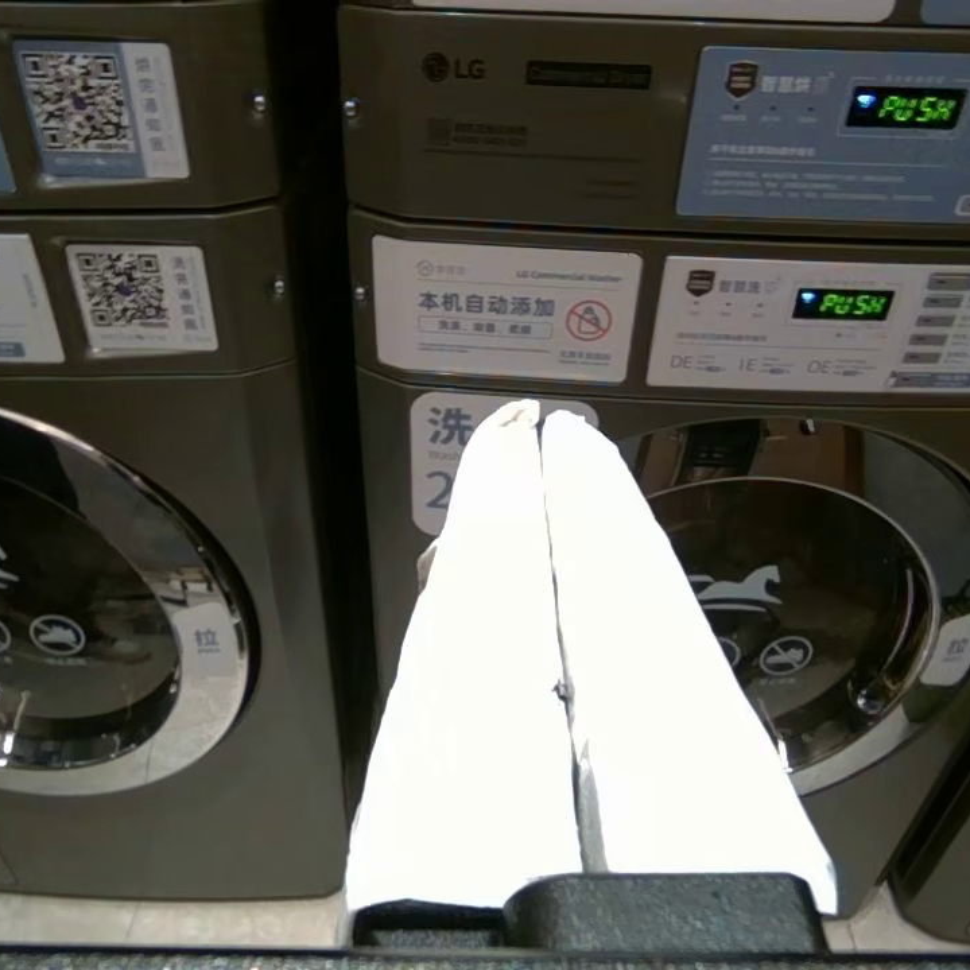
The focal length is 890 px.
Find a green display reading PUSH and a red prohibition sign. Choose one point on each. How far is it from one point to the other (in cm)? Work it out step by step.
Green display reading PUSH: pixel (825, 305), depth ≈ 64.8 cm
Red prohibition sign: pixel (592, 318), depth ≈ 66.8 cm
Gap in the image plane ≈ 16.8 cm
Depth gap = 66.8 − 64.8 = 2.0 cm
Total distance = √(gap in the image plane² + depth gap²) = √(16.8² + 2.0²) = 16.9 cm
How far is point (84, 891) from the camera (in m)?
1.29
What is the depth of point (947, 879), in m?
1.17
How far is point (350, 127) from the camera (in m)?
0.62
